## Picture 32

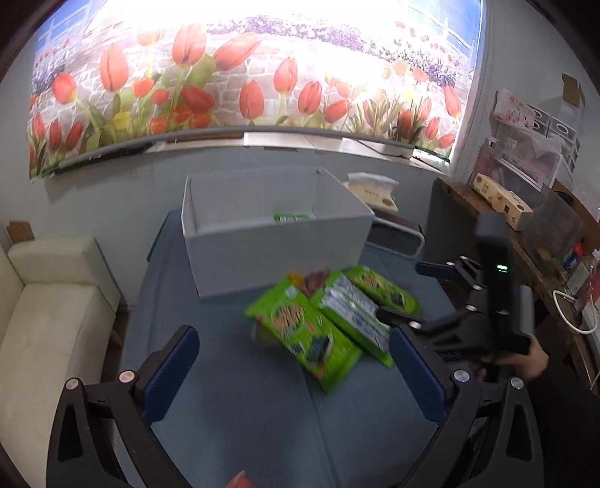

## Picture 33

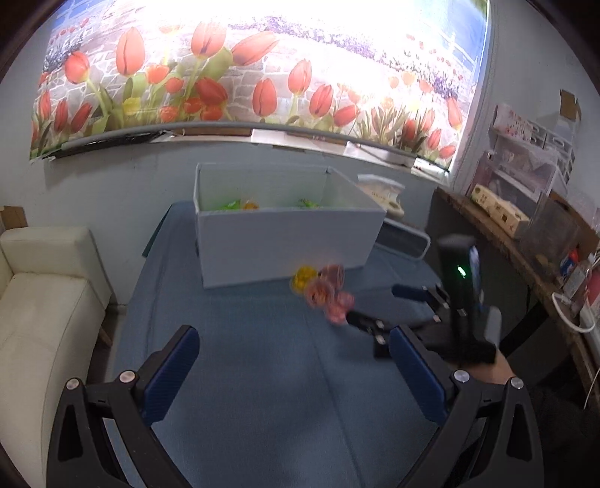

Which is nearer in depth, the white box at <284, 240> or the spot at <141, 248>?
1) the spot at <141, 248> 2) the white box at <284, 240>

2) the white box at <284, 240>

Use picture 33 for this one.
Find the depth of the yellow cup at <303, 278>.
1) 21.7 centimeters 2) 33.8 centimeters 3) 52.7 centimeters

2) 33.8 centimeters

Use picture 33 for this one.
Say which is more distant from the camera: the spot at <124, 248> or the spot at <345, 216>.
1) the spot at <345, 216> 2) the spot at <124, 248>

2) the spot at <124, 248>

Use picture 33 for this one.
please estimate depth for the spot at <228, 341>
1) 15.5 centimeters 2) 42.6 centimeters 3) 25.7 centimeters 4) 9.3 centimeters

3) 25.7 centimeters

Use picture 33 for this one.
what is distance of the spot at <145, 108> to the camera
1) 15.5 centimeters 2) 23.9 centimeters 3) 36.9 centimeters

3) 36.9 centimeters

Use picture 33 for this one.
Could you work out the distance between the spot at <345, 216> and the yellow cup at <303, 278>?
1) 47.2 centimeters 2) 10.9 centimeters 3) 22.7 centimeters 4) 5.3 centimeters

2) 10.9 centimeters

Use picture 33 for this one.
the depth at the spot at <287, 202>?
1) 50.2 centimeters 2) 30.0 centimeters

1) 50.2 centimeters

